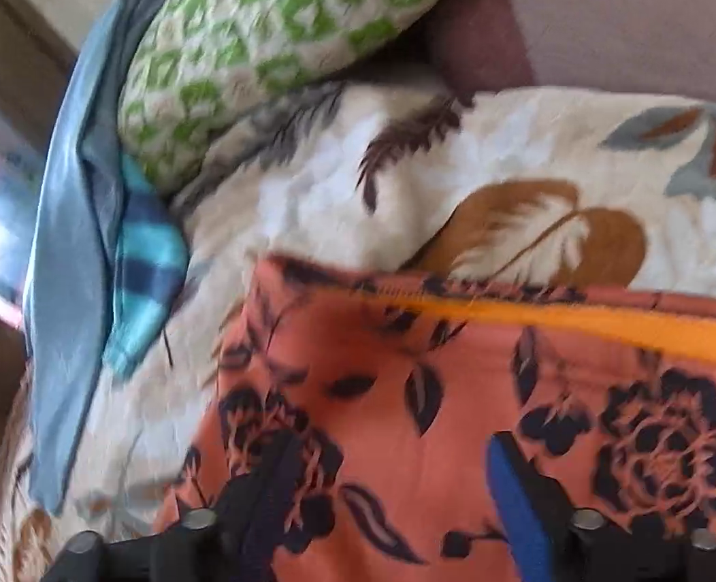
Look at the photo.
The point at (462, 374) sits 6.8 inches from the camera.
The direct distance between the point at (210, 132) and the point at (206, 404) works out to 9.8 inches.
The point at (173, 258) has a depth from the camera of 14.2 inches.
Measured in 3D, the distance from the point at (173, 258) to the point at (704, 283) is 15.7 inches.
